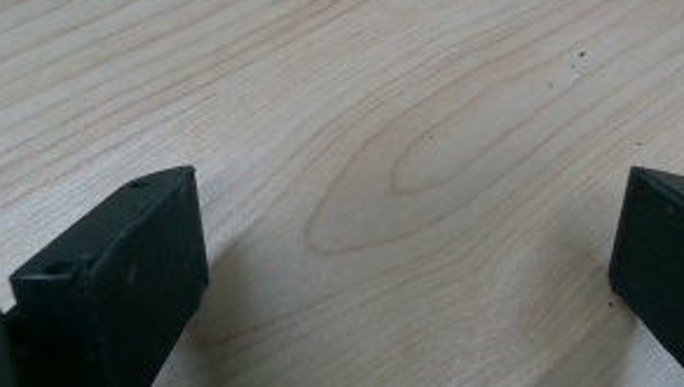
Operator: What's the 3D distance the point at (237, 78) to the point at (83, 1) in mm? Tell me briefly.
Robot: A string stretched from the point at (237, 78) to the point at (83, 1) would measure 49 millimeters.
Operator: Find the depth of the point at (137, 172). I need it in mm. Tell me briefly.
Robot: The range from the camera to the point at (137, 172) is 115 millimeters.
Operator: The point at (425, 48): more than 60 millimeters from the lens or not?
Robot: Yes
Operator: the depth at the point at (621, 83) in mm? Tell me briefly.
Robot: The distance from the camera to the point at (621, 83) is 119 millimeters.
